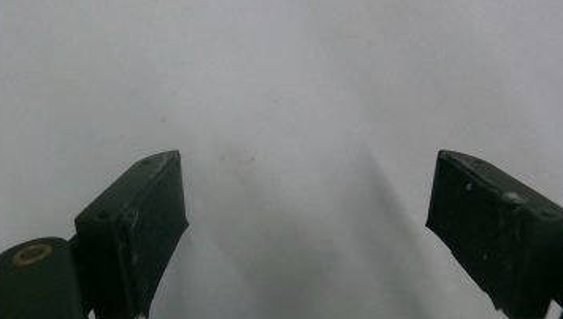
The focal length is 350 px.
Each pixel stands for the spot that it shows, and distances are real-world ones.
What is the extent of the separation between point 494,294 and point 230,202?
0.079 meters

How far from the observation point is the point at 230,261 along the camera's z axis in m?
0.114

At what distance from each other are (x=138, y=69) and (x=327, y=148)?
0.074 m

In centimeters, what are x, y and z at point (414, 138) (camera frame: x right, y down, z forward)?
(4.9, -0.8, 12.7)

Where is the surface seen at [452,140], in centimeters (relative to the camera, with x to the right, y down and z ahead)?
(6.4, -0.7, 12.7)

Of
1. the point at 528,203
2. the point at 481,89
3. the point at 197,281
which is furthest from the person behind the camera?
the point at 481,89

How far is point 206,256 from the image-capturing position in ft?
0.372

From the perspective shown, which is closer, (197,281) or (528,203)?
(528,203)

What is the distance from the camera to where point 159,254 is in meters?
0.079

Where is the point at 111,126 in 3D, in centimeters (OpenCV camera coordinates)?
(-5.9, -1.2, 12.1)

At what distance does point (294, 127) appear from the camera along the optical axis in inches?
4.90

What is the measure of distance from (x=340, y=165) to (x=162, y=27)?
0.084 meters

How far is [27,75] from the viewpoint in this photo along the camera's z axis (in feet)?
0.404

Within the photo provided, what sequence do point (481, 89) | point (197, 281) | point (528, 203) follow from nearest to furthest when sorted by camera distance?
point (528, 203) → point (197, 281) → point (481, 89)

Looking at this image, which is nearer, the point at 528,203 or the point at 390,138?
the point at 528,203

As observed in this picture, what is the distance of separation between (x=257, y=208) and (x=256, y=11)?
0.075m

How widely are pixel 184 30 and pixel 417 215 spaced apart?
10.9cm

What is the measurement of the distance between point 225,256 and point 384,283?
54 mm

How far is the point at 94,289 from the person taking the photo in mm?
66

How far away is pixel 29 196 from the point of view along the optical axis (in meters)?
0.115

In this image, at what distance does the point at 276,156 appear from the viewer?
0.122 meters

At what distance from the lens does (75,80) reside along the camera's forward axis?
4.87 inches

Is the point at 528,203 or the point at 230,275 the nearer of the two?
the point at 528,203
